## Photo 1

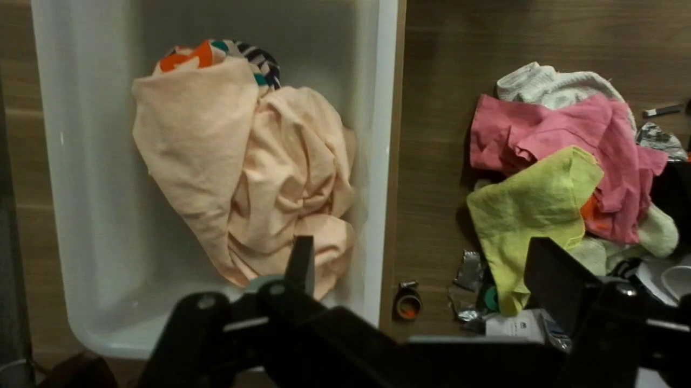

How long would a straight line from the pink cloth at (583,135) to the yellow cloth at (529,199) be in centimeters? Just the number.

12.7

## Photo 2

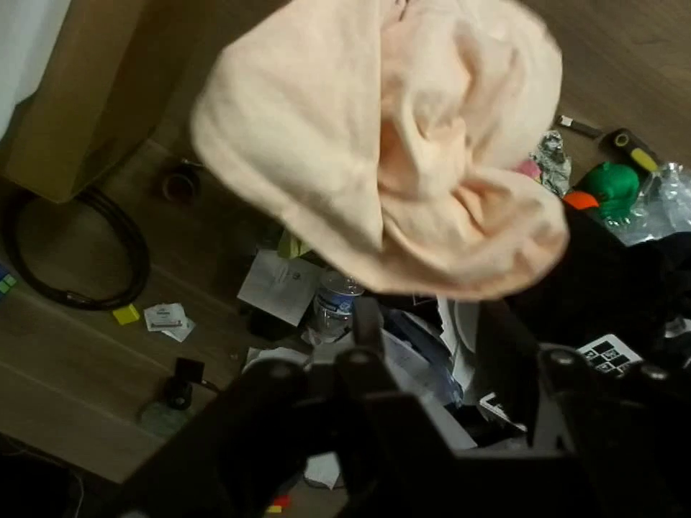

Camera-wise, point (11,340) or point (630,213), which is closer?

point (630,213)

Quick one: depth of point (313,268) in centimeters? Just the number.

76.7

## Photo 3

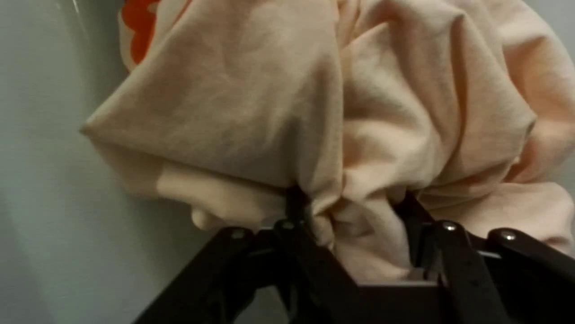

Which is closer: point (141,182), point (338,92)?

point (338,92)

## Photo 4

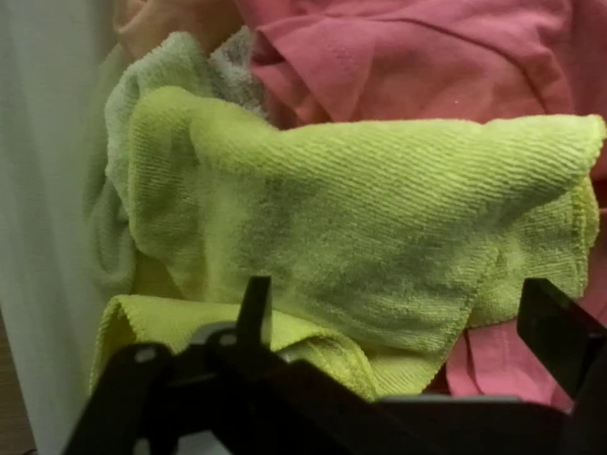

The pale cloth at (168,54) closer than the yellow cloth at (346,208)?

nope

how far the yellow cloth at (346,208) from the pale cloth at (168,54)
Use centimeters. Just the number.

9.0

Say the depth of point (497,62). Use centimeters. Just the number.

15.0

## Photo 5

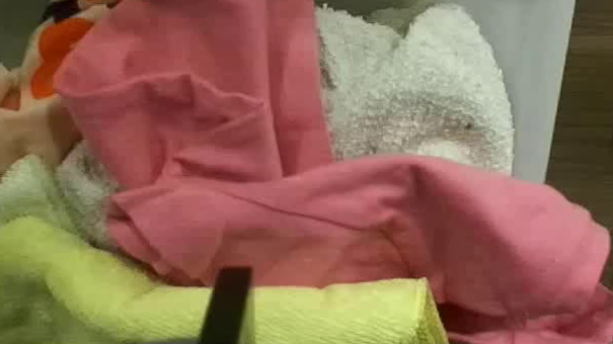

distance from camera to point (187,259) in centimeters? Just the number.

25.6

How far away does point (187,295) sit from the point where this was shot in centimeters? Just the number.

25.4

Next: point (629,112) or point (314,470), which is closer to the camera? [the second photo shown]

point (629,112)

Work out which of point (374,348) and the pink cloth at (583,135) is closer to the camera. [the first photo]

point (374,348)

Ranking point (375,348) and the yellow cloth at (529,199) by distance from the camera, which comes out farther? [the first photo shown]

yellow cloth at (529,199)

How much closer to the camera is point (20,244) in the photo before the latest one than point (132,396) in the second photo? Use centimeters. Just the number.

75.5

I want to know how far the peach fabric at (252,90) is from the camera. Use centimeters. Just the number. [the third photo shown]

12.6

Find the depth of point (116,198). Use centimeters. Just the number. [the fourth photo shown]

21.2

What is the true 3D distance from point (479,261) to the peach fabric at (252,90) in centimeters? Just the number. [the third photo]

9.4

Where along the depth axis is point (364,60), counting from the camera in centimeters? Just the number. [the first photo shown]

37.8

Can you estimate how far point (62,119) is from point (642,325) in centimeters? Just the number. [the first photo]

38.0

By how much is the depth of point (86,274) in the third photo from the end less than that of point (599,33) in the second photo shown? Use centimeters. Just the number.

49.7

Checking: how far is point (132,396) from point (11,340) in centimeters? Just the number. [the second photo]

22.1

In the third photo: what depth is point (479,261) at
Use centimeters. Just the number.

9.6

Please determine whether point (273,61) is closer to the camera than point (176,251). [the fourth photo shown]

yep

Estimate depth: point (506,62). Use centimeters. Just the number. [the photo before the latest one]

15.1

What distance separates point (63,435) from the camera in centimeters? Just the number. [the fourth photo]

21.3

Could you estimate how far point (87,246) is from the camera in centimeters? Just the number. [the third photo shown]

14.8

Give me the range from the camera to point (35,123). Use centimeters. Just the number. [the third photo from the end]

13.6

